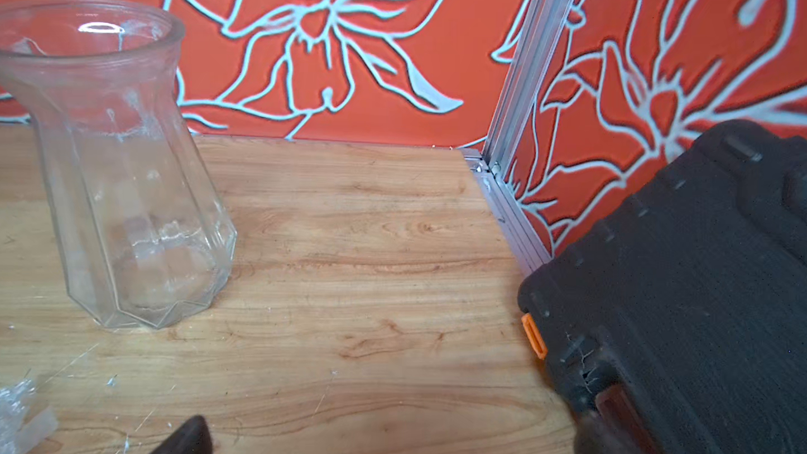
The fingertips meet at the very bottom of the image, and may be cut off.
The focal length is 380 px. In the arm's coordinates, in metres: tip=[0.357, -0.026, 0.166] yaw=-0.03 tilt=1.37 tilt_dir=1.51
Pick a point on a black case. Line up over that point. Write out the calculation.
Black case: at (768, 357)
Where the gripper would land: below the image
Gap right in the image ~ 0.184 m
Gap up in the image ~ 0.062 m
Image right, in the arm's axes = (cos(yaw), sin(yaw)) = (cos(-0.03), sin(-0.03)) = (1.000, -0.030)
Image up, in the arm's axes = (-sin(yaw), cos(yaw)) = (0.030, 1.000)
Move = gap right * image right + gap up * image up = 0.184 * (1.000, -0.030) + 0.062 * (0.030, 1.000) = (0.186, 0.056) m
Goal = tip + move = (0.357, -0.026) + (0.186, 0.056) = (0.543, 0.030) m
Distance to move = sqrt(0.186**2 + 0.056**2) = 0.194 m
Already lined up (within 0.02 m)? 0.194 >= 0.02, so no
